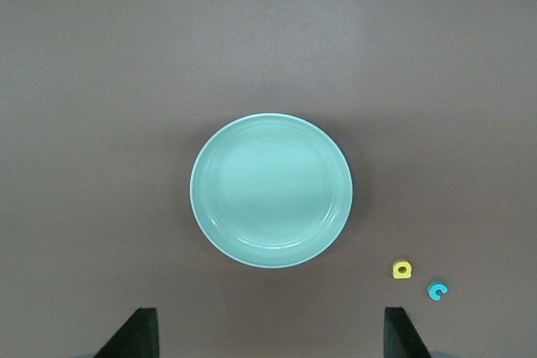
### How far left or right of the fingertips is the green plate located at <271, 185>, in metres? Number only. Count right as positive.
-0.021

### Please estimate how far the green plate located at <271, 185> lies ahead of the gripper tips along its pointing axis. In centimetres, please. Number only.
33.0

